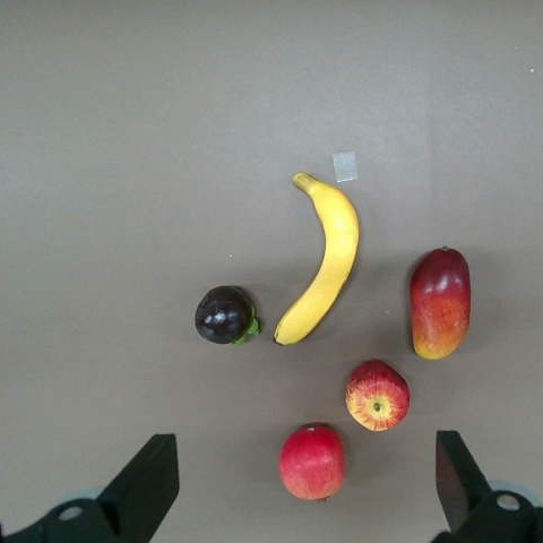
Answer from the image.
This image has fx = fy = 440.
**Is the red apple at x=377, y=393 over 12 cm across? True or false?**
false

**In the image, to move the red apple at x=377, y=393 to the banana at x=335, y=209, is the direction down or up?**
up

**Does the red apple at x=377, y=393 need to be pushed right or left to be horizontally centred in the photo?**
left

